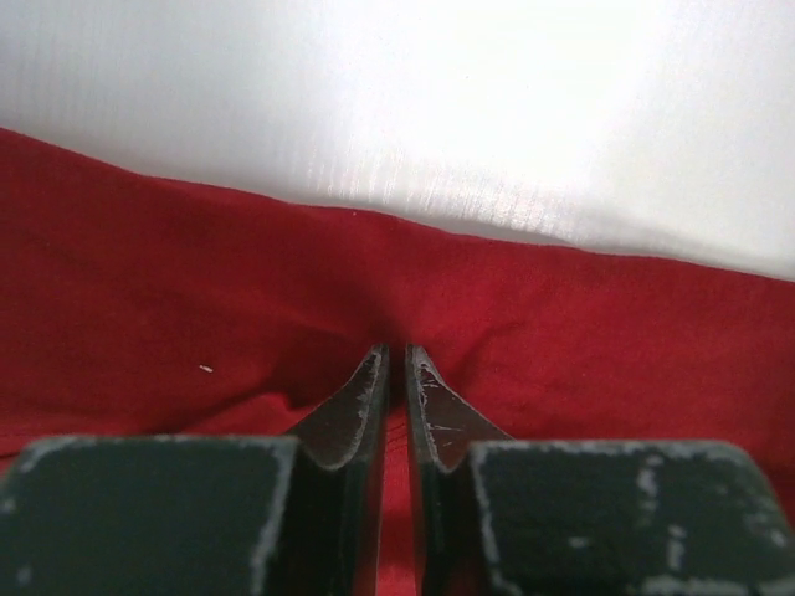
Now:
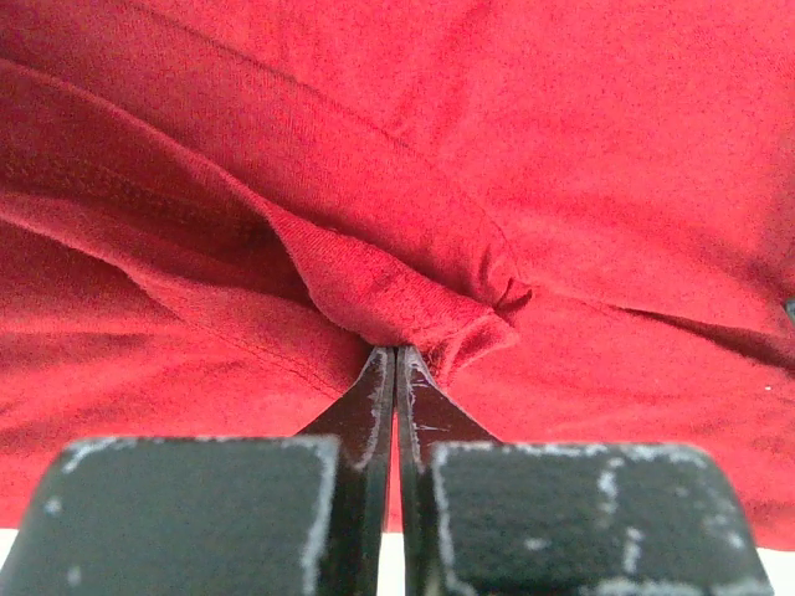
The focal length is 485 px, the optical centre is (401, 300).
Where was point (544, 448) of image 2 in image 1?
on the gripper
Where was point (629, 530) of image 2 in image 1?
on the gripper
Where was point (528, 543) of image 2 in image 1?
on the gripper
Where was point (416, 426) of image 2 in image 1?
on the gripper
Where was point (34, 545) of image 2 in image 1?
on the gripper
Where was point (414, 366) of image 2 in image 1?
on the gripper
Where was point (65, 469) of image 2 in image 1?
on the gripper
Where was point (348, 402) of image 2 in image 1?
on the gripper
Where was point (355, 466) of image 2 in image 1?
on the gripper
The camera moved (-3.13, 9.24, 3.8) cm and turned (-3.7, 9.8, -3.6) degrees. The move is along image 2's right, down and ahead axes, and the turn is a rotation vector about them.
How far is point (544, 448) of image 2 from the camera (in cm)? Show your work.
Same point in image 1: it moves with the camera, so can't triangulate
Depth by eye ≈ 3.4 cm
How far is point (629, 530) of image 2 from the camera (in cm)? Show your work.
Same point in image 1: it moves with the camera, so can't triangulate
Depth by eye ≈ 3.0 cm
